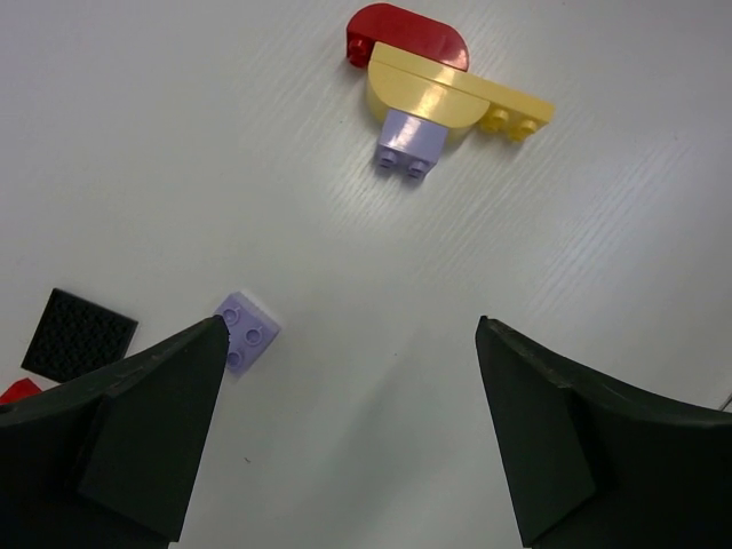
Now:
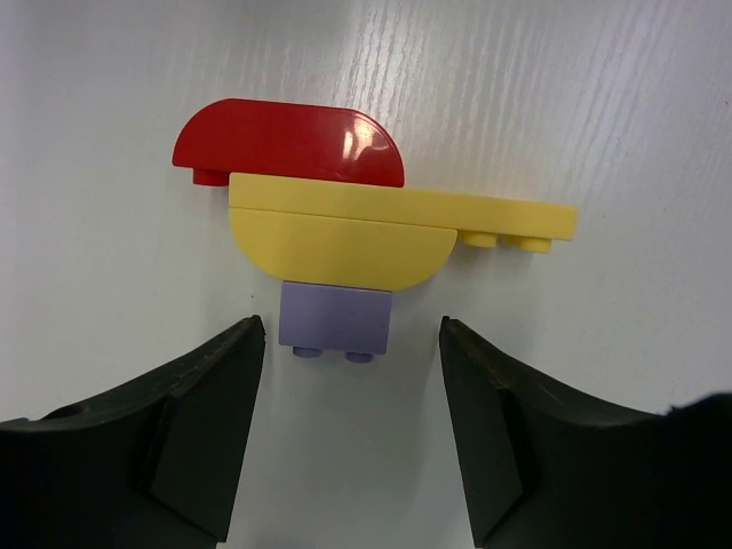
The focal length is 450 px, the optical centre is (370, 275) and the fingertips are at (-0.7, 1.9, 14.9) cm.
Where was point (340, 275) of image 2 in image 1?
[422, 111]
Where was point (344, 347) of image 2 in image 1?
[413, 153]
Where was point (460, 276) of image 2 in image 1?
[476, 149]
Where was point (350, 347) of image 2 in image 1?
[417, 154]
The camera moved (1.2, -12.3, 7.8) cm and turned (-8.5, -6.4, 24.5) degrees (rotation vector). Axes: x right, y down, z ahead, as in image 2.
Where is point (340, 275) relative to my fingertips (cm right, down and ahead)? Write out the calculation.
Same point in image 1: (422, 111)
Lens distortion: small
Without the rotation = (422, 111) rotated by (8.5, 6.4, -24.5) degrees = (384, 11)
Shift in y = 11 − 275 = -264 px
Pixels from centre = 11 − 275 = -264 px
Depth = (focal length × move down − pixels from centre × move ahead) ÷ shift = (450 × (-12.3) − (-264) × 7.8) ÷ (-264) = (-5535 − (-2059.2)) ÷ (-264) = -3475.8 ÷ (-264) = 13.2 cm
Right of the camera = (x − centre x) × depth ÷ focal length = (340 − 370) × 13.2 ÷ 450 = -0.9 cm
Down from the camera = (y − centre y) × depth ÷ focal length = (275 − 275) × 13.2 ÷ 450 = 0.0 cm
From the fingertips = (right, down, depth) − fingertips = (-0.9, 0.0, 13.2) − (-0.7, 1.9, 14.9) = (-0.2, -1.9, -1.7) cm
Is that point where the fingertips would close? no
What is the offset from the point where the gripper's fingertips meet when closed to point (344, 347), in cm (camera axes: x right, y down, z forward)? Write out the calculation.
Same point in image 1: (413, 153)
Lens distortion: small
Without the rotation = (413, 153) rotated by (8.5, 6.4, -24.5) degrees = (394, 59)
Shift in y = 59 − 347 = -288 px
Pixels from centre = 59 − 275 = -216 px
Depth = (focal length × move down − pixels from centre × move ahead) ÷ shift = (450 × (-12.3) − (-216) × 7.8) ÷ (-288) = (-5535 − (-1684.8)) ÷ (-288) = -3850.2 ÷ (-288) = 13.4 cm
Right of the camera = (x − centre x) × depth ÷ focal length = (344 − 370) × 13.4 ÷ 450 = -0.8 cm
Down from the camera = (y − centre y) × depth ÷ focal length = (347 − 275) × 13.4 ÷ 450 = 2.1 cm
From the fingertips = (right, down, depth) − fingertips = (-0.8, 2.1, 13.4) − (-0.7, 1.9, 14.9) = (-0.1, 0.2, -1.5) cm
Is that point where the fingertips would close? yes
